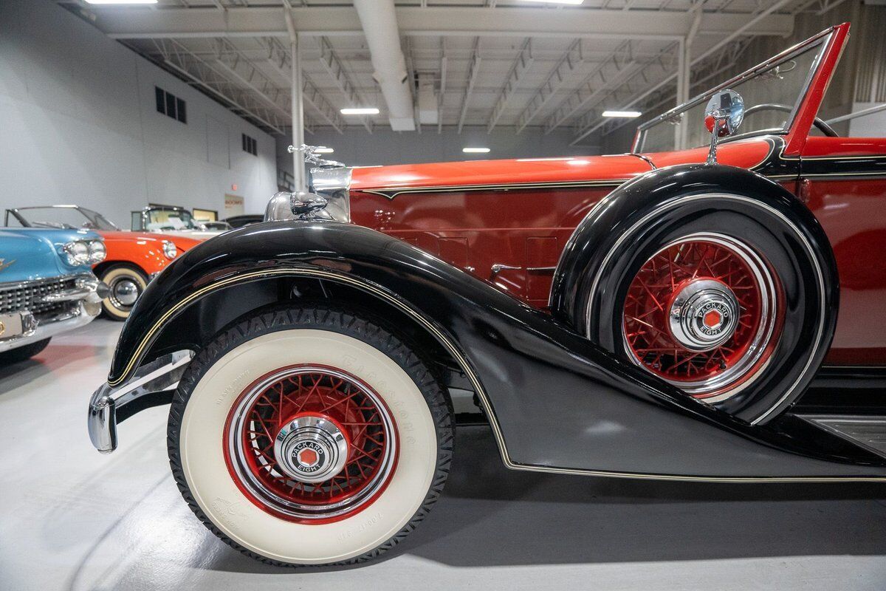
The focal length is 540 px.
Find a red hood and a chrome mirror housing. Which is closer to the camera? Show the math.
Red hood: at (549, 169), depth ≈ 173.2 cm
Chrome mirror housing: at (723, 118), depth ≈ 143.0 cm
Compare the depths: 143.0 < 173.2
Closer to the camera: chrome mirror housing
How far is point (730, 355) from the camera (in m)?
1.508
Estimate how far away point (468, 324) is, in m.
1.180
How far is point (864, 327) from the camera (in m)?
1.598
